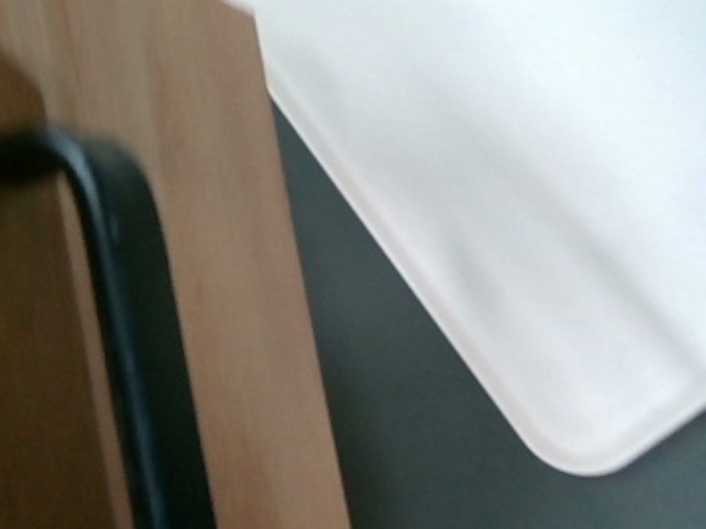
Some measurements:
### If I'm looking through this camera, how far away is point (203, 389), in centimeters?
It's 18.6 cm away.

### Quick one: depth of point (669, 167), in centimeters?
Approximately 32.8 cm.

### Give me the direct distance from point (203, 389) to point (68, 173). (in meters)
Around 0.070 m.

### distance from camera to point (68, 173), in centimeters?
I'd estimate 13.3 cm.

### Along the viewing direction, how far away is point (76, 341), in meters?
The depth is 0.165 m.

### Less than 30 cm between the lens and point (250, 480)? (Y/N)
Y

